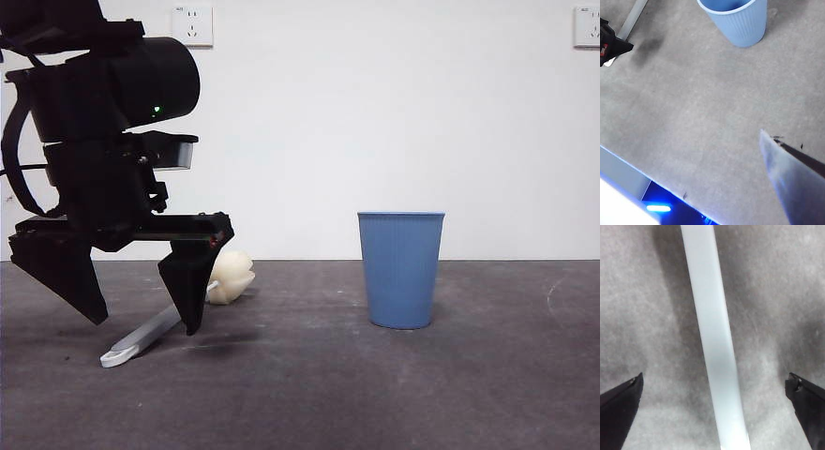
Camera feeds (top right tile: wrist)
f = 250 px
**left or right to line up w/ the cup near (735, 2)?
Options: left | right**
right

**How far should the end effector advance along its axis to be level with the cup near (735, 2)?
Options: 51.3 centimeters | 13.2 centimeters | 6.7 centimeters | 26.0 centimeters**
26.0 centimeters

